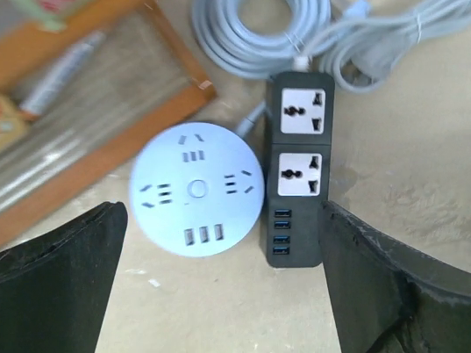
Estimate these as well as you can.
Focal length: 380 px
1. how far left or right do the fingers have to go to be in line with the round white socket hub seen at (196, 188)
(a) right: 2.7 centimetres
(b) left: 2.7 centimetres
(b)
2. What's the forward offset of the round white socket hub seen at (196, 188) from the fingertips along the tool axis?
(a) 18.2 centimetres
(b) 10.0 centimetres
(b)
